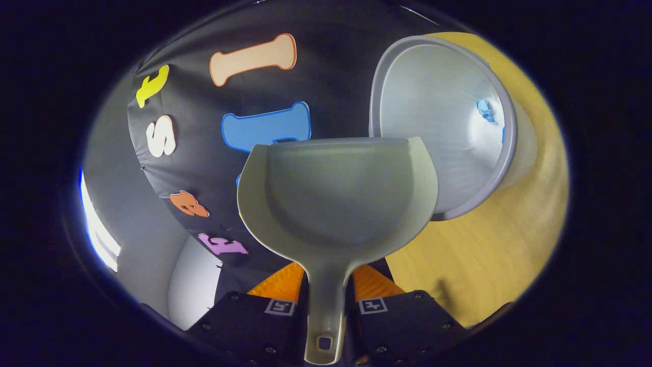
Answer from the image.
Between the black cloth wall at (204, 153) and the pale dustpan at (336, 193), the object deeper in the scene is the black cloth wall.
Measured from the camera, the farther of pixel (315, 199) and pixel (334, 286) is pixel (315, 199).
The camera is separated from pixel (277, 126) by 22 in.
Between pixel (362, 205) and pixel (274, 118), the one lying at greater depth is pixel (274, 118).
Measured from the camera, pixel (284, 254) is 5 in away.
